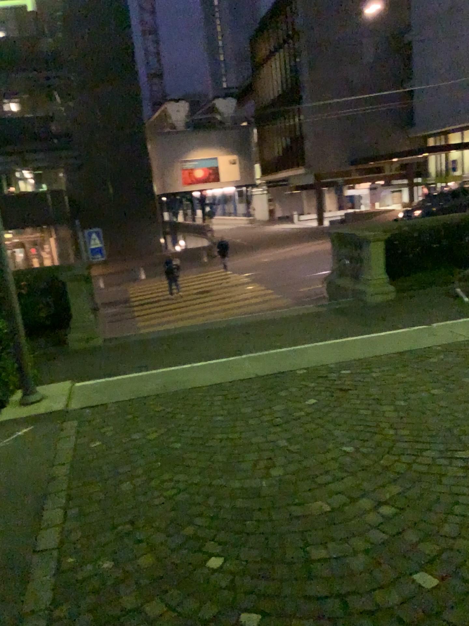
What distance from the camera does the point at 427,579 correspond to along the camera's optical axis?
210 cm

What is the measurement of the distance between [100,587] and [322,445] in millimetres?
1603

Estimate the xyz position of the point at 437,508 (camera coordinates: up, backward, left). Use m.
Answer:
(-0.99, -2.54, -0.99)

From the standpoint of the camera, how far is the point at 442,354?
4.73 metres

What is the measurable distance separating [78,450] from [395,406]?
7.44 feet

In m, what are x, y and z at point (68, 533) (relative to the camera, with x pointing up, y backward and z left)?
(-1.15, -2.65, 0.84)

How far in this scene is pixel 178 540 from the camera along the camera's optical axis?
2.50m

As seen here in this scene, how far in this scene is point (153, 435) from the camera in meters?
3.72

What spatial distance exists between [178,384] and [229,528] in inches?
89.7

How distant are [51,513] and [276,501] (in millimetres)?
1226

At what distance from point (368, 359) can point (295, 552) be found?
2.82m

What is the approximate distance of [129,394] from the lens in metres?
4.62

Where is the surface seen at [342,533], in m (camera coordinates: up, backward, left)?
(-1.06, -2.43, -0.51)

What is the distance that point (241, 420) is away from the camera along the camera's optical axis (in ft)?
12.6

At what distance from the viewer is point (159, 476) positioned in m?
3.12

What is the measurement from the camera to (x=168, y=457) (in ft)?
11.0

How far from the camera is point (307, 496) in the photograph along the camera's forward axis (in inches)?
109
